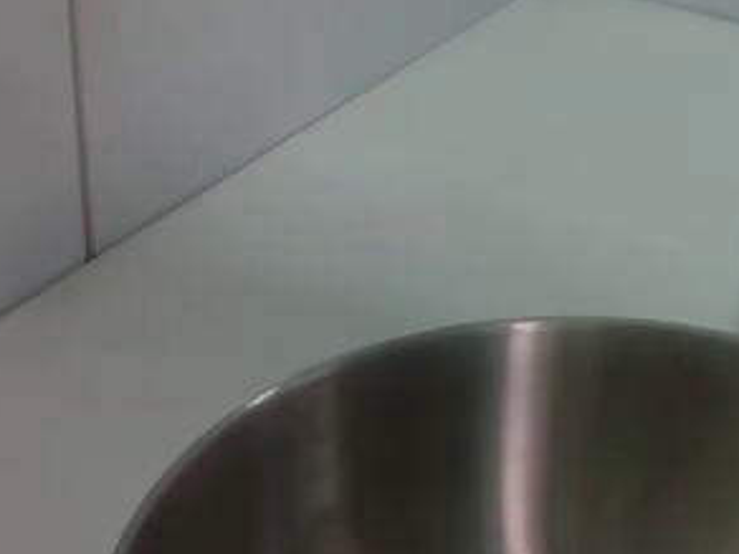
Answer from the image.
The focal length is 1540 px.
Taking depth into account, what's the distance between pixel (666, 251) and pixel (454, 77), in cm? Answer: Approximately 18.5 cm.
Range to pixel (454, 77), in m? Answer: About 0.751 m.
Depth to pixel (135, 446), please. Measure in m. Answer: Looks like 0.491 m.
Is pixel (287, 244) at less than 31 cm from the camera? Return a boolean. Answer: false
